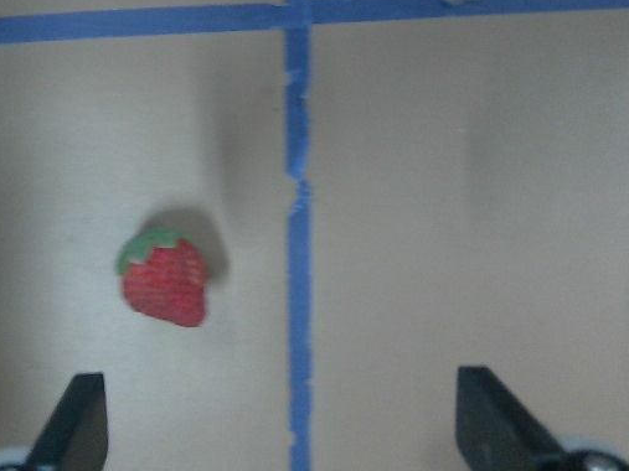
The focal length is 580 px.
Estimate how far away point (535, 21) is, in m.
0.215
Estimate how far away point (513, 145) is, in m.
0.223
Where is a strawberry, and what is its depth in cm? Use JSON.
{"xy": [161, 267], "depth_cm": 19.9}
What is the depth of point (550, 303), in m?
0.234
